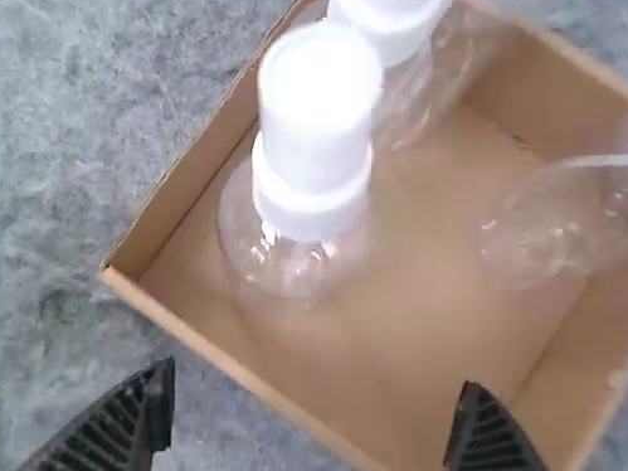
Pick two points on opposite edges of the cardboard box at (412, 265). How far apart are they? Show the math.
Physical span ≈ 15.8 cm
Edges: (299, 425), (569, 45)
Apparent span = √((569 − 299)² + (425 − 45)²) = 466 px
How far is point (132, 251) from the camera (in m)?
0.19
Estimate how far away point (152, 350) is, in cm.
22.3
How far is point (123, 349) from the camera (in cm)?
22.3
